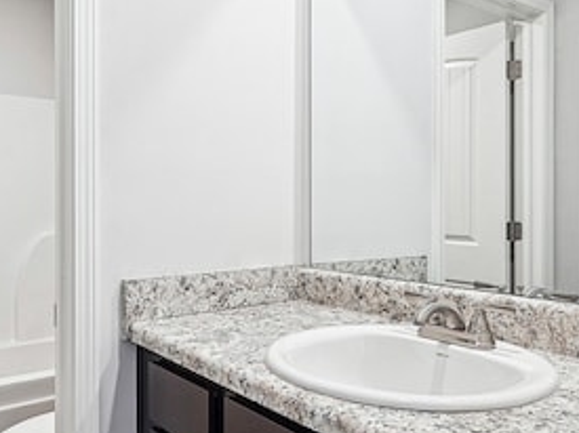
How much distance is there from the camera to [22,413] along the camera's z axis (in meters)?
2.43

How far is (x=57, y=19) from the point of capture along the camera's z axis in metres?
1.28

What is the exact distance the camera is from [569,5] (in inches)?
46.8

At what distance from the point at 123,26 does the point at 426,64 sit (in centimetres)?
76

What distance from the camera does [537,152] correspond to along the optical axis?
125 cm

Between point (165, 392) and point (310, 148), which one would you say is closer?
point (165, 392)

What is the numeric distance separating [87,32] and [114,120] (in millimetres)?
206

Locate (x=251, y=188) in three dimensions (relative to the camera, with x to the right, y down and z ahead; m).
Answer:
(-0.11, -0.08, 1.58)

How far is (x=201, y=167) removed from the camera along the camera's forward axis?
1470 mm

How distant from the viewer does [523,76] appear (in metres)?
1.27

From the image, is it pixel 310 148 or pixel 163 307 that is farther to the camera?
pixel 310 148

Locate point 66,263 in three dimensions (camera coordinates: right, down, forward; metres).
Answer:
(-0.51, 0.11, 1.26)

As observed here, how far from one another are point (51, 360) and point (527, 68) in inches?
107

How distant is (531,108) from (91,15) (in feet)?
3.20

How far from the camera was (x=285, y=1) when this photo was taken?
5.43 ft

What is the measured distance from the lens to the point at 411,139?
156cm

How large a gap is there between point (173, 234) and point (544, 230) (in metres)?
0.83

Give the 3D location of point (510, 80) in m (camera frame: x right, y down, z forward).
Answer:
(0.47, -0.30, 1.31)

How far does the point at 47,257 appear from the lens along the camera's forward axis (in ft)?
10.0

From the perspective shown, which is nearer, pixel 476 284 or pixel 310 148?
pixel 476 284

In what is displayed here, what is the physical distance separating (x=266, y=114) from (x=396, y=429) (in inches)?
40.8
